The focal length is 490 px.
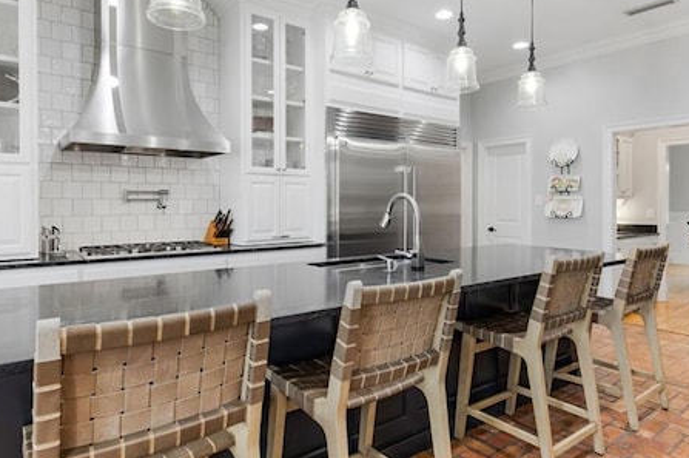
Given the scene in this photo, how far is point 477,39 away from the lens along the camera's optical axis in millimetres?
4997

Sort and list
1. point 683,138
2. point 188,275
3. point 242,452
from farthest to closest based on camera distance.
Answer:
point 683,138, point 188,275, point 242,452

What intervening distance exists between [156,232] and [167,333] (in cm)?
307

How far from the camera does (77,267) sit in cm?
295

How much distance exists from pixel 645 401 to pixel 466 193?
374 centimetres

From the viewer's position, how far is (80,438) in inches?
39.6

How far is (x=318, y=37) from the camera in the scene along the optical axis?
413 cm

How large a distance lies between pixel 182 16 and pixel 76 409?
1.58m

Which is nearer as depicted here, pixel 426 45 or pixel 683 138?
pixel 426 45

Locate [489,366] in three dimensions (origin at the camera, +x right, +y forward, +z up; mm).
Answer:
(812, 2774, -768)

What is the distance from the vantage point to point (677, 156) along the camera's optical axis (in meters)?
9.22

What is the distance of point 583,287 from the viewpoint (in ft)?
7.54

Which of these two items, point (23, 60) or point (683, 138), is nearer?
point (23, 60)

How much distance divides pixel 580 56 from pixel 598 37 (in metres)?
0.32

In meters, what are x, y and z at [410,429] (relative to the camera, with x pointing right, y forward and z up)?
(0.31, 2.31, -0.94)

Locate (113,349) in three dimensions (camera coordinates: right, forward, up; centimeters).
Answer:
(-47, 98, -24)

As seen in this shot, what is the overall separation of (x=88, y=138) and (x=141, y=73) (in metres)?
0.66

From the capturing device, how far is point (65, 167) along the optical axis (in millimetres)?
3460

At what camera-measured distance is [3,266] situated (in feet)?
8.92

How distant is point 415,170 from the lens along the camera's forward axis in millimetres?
4709

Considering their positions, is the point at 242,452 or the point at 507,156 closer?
the point at 242,452

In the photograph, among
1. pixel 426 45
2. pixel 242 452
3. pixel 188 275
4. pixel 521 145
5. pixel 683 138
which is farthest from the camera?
pixel 683 138

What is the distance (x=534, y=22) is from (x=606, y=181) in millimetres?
1776
